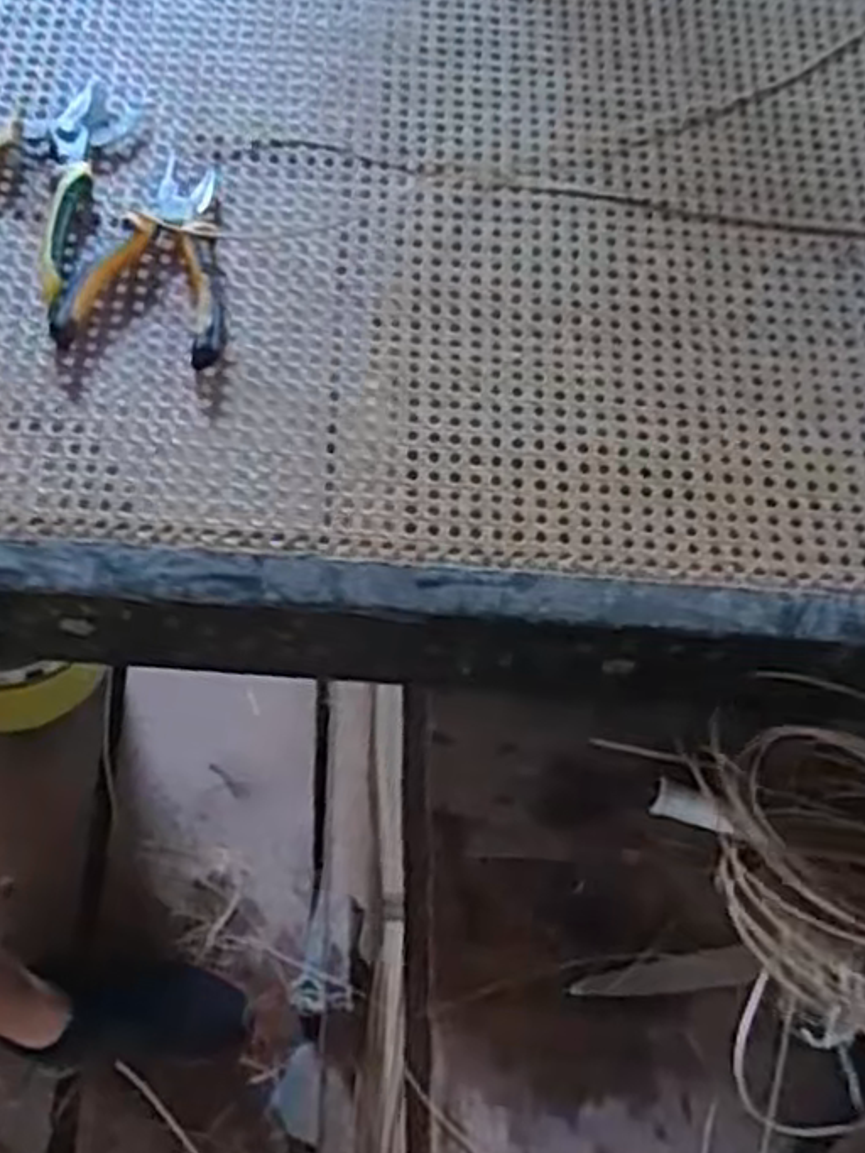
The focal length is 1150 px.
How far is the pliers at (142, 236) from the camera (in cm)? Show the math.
Opposite edges: (209, 169), (209, 370)
True span parallel to the image plane ≈ 12.8 cm
Span in the image = 370 - 169 = 201 px
Depth = focal length · true span / span in the image = 1150 · 12.8 / 201 = 73.2 cm
